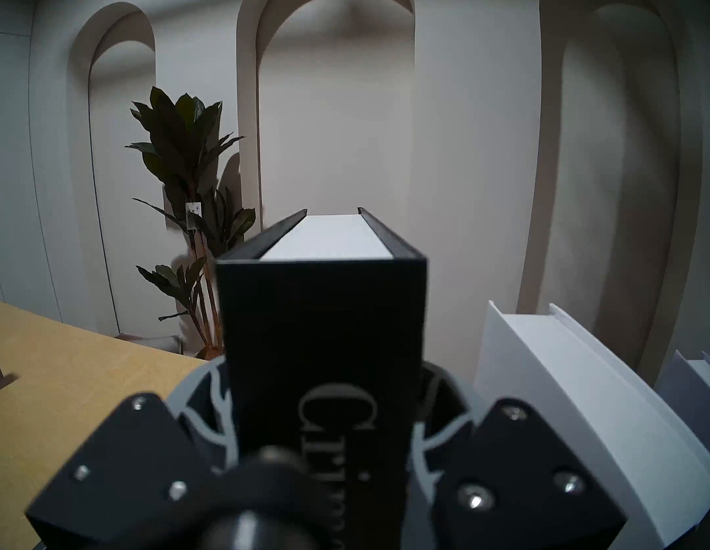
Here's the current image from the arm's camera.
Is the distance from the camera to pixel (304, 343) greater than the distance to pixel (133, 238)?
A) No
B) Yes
A) No
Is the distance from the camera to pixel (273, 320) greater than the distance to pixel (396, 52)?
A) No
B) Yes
A) No
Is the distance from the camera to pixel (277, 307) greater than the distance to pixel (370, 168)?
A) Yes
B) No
B) No
